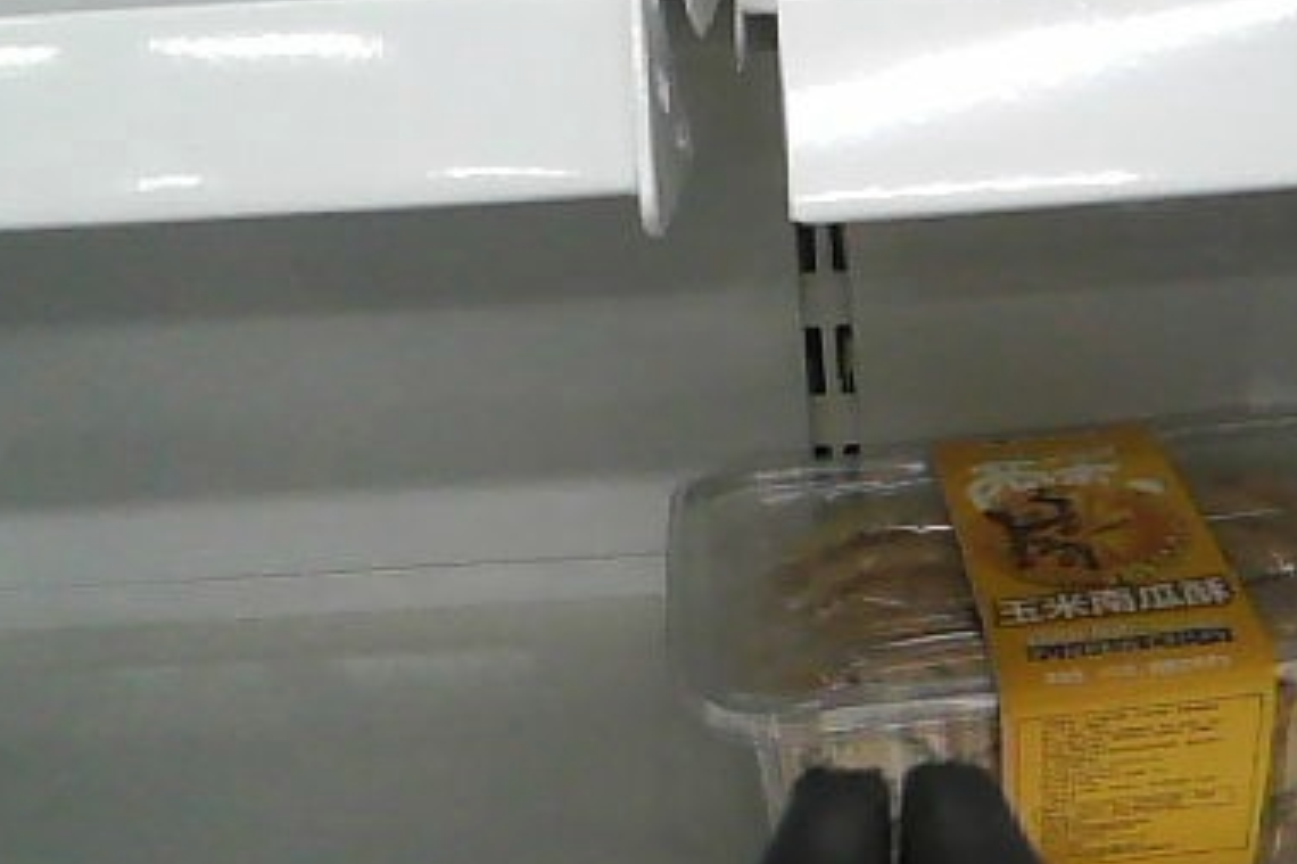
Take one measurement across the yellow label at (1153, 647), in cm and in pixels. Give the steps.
Real span ≈ 7.1 cm
Edge pixels: (999, 681), (1259, 625)
Span in the image = √((1259 − 999)² + (681 − 625)²) = 266 px
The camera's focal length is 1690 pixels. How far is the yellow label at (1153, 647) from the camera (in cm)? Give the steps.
Depth = focal length × real span ÷ span in the image = 1690 × 7.1 ÷ 266 = 45.1 cm
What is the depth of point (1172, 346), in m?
0.622
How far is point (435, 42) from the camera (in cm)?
22.7
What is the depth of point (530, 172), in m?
0.230
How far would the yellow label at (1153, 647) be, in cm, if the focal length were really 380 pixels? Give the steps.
Depth = focal length × real span ÷ span in the image = 380 × 7.1 ÷ 266 = 10.1 cm
